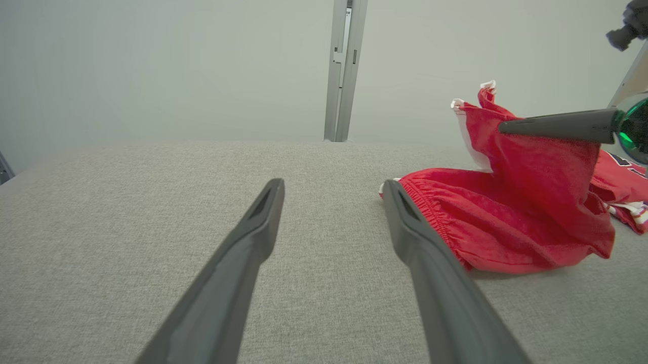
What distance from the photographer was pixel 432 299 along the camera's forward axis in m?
0.07

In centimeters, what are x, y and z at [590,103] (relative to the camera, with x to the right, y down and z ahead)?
(93.4, -24.5, 81.4)

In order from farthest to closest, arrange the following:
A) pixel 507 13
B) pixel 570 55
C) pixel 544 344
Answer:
pixel 570 55 > pixel 507 13 > pixel 544 344

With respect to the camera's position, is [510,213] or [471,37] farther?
[471,37]

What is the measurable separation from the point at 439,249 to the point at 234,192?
0.27m

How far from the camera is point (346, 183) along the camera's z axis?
1.095 feet

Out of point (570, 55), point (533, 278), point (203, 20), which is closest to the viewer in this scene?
point (533, 278)

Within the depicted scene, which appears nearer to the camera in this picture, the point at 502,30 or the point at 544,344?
the point at 544,344

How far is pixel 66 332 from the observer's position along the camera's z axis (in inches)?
6.42

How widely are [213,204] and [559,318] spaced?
13.83 inches

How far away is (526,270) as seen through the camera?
0.729 feet

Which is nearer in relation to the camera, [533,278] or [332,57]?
[533,278]

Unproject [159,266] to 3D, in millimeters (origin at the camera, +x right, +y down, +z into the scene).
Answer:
(-145, 82, 212)

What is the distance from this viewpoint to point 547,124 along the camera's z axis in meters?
0.21

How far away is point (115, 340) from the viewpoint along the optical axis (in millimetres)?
164

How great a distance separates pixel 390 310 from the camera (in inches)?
7.76

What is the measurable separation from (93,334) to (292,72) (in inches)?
25.26

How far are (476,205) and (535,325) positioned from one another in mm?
110

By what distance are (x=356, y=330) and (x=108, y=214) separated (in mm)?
279

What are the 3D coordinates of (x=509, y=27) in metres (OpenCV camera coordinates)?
(0.514, -0.407, 0.659)

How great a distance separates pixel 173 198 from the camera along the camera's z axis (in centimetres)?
28.7

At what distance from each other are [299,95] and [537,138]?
23.00 inches

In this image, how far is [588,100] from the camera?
811 mm
